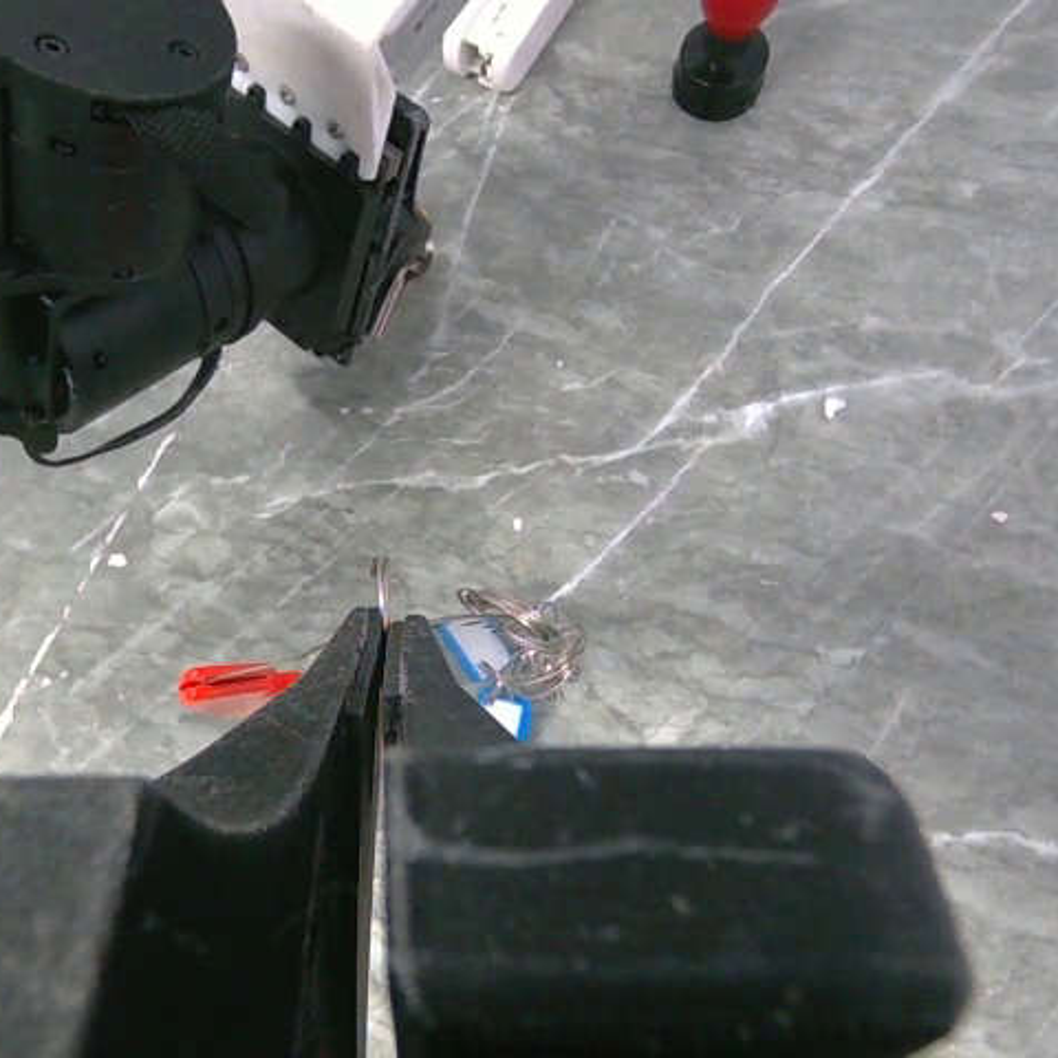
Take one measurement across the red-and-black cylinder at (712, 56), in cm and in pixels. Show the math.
True size ≈ 3.8 cm
Edges: (680, 51), (765, 64)
Size in pixels = √((765 − 680)² + (64 − 51)²) = 86 px
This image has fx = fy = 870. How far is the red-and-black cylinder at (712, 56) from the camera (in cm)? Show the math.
Distance from the camera = focal length × true size / size in pixels = 870 × 3.8 / 86 = 38.4 cm
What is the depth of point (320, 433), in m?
0.388
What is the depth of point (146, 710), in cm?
36.6
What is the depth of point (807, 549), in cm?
34.8
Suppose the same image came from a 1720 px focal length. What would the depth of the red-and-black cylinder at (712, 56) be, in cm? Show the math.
Distance from the camera = focal length × true size / size in pixels = 1720 × 3.8 / 86 = 76.0 cm
